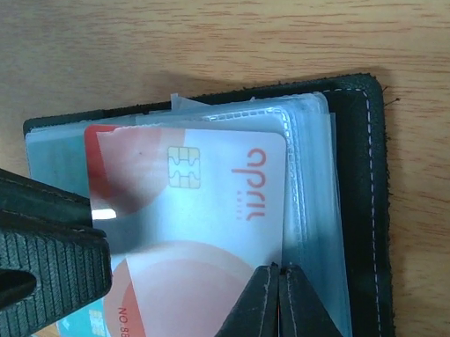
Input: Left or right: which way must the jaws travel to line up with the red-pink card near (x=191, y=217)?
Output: Left
